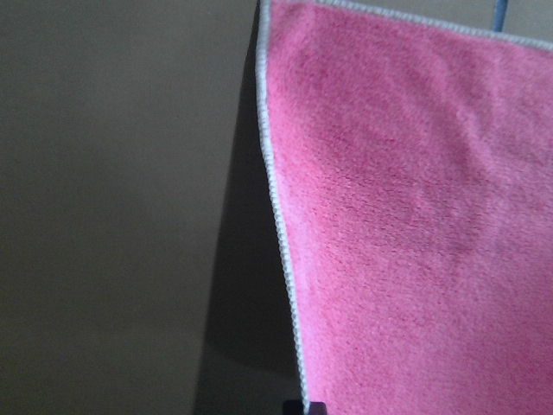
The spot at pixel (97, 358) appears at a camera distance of 22 cm.
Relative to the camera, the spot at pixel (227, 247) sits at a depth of 23 cm.
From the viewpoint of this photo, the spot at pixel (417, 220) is 24 cm away.
